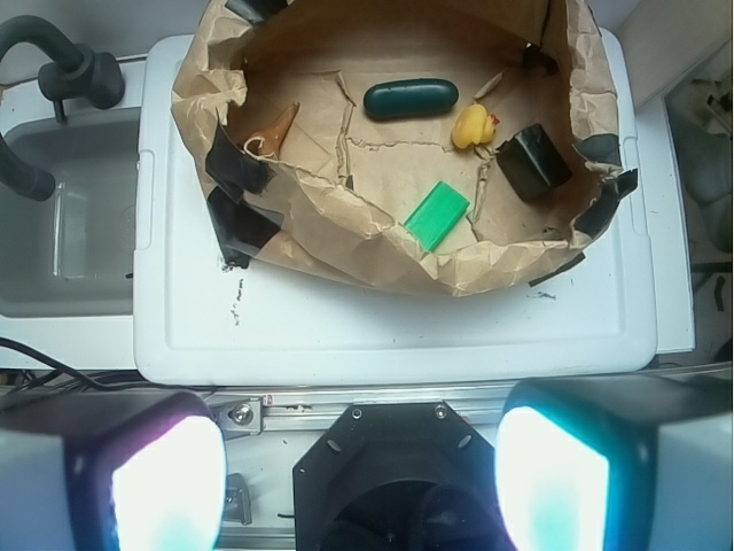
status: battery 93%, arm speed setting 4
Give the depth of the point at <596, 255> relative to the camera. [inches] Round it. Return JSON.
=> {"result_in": 11}
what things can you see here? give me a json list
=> ["brown paper bag", "dark green rounded object", "yellow rubber duck", "black block", "bright green block", "brown-orange curved object", "white plastic lid", "grey sink", "dark grey faucet", "black tape"]
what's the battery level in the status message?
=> the battery is at 93%.
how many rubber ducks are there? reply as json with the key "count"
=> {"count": 1}
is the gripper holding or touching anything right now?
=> no, the gripper is empty and isn't touching anything.
